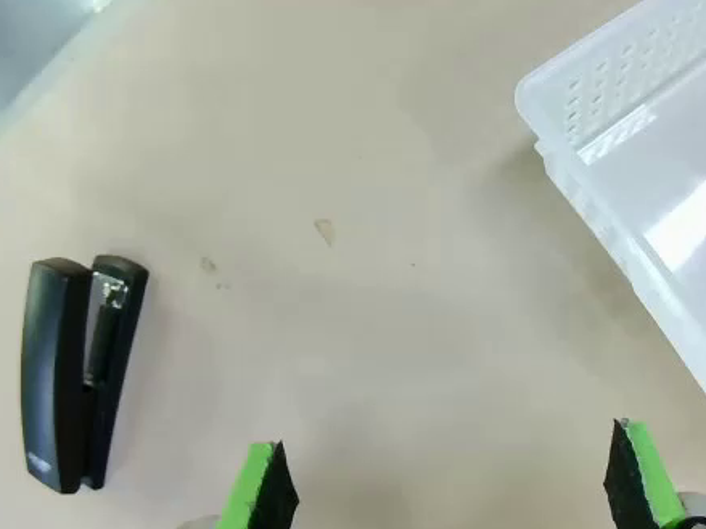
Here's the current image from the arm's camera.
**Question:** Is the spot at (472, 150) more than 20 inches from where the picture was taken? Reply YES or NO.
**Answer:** NO

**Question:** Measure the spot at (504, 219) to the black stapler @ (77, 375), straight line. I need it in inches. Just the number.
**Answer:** 8.1

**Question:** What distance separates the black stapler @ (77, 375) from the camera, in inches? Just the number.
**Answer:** 9.8

